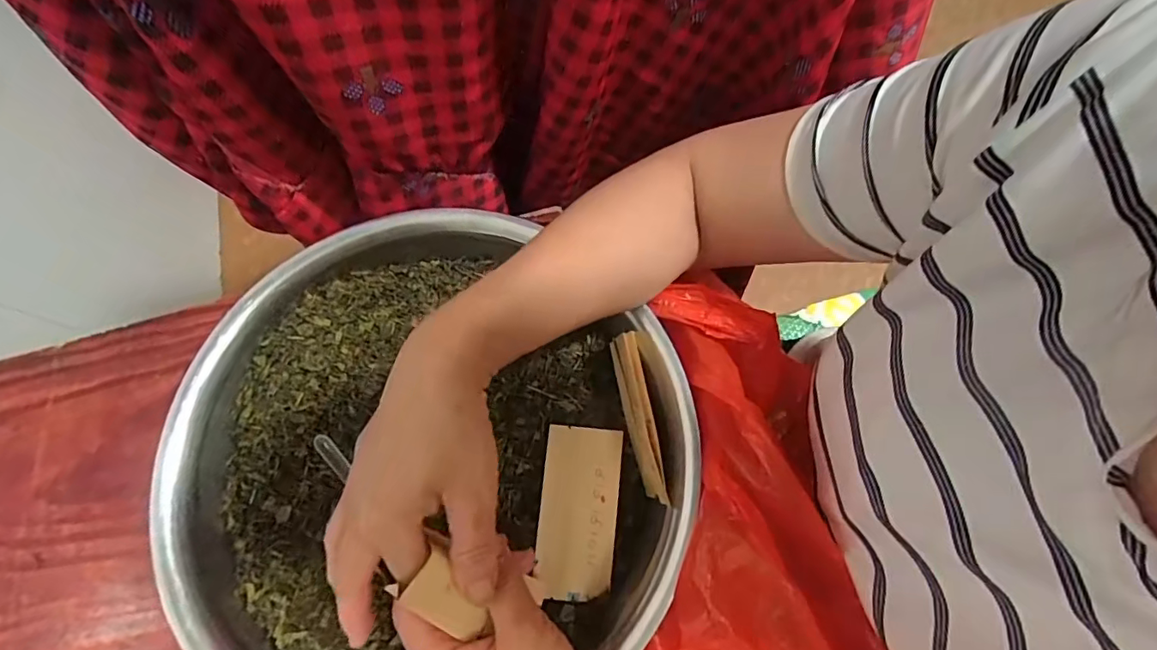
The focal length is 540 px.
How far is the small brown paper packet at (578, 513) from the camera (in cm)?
36.5
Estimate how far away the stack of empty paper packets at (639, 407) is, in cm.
36.4
